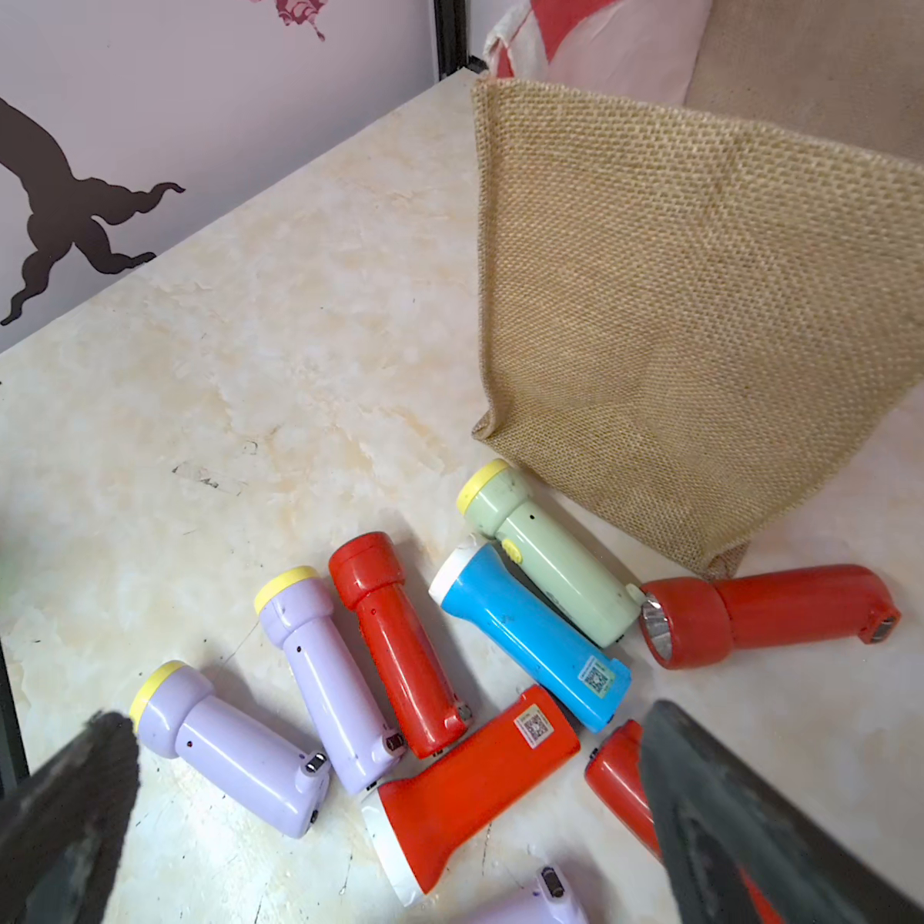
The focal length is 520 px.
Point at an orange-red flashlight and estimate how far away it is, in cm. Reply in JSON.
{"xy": [467, 769], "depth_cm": 27.0}
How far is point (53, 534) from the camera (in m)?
0.426
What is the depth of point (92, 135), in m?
0.537
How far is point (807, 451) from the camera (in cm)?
22.0
